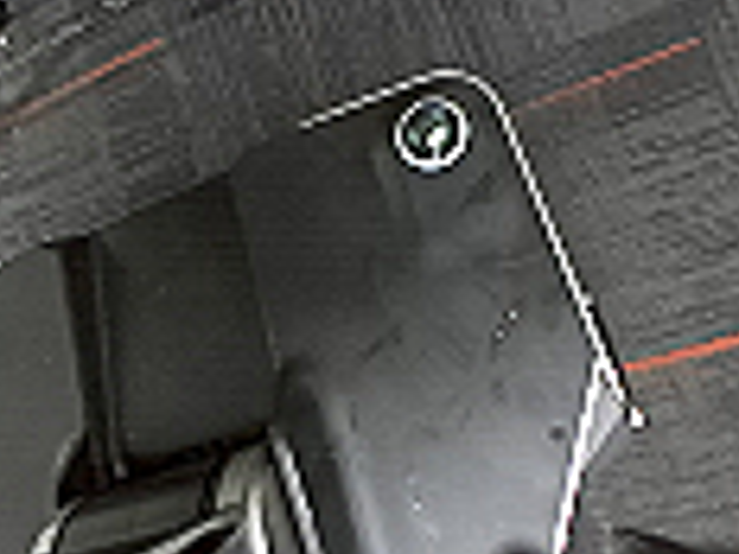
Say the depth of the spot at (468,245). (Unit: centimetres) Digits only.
41.5

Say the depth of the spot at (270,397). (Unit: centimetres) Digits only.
46.2

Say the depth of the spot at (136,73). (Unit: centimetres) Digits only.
81.6

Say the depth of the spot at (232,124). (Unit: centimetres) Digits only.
77.9

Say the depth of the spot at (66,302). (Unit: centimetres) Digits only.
50.7

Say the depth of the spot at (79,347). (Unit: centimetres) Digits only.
50.0

